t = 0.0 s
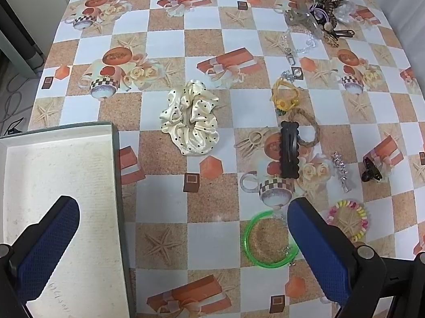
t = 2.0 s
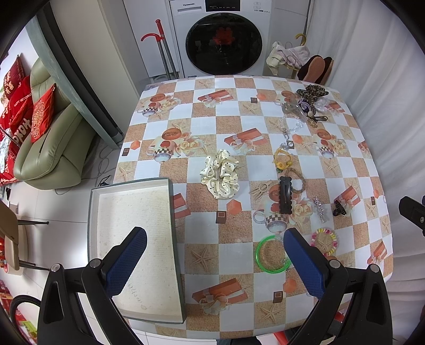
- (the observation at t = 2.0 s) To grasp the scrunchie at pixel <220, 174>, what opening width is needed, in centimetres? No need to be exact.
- 7 cm
